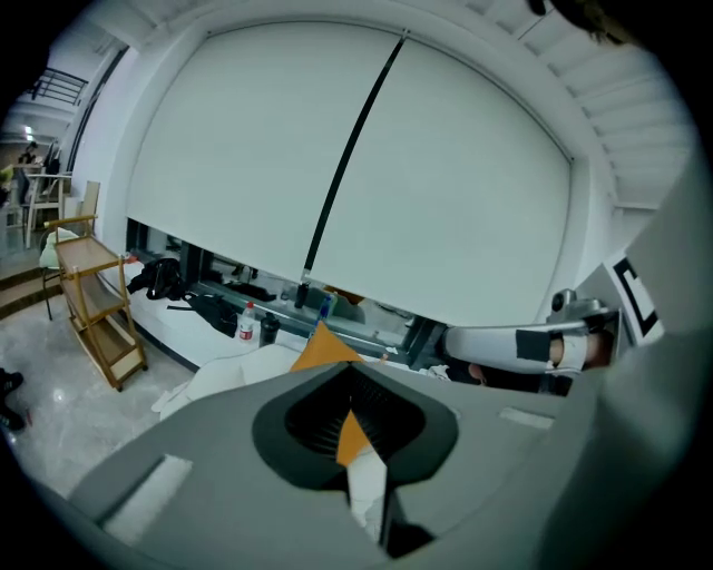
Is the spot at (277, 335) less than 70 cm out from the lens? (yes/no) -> no
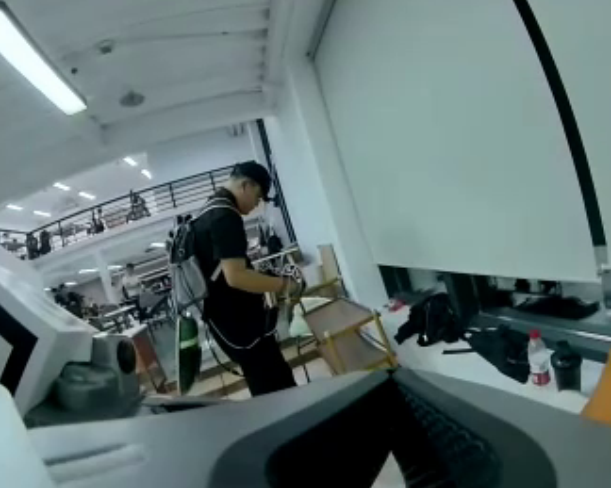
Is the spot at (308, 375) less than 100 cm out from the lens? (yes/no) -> no
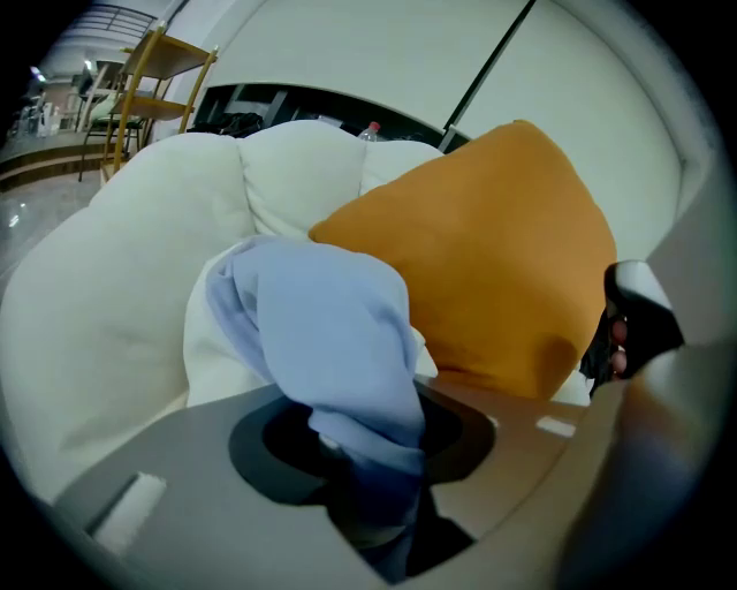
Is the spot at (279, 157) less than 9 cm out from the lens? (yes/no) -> no
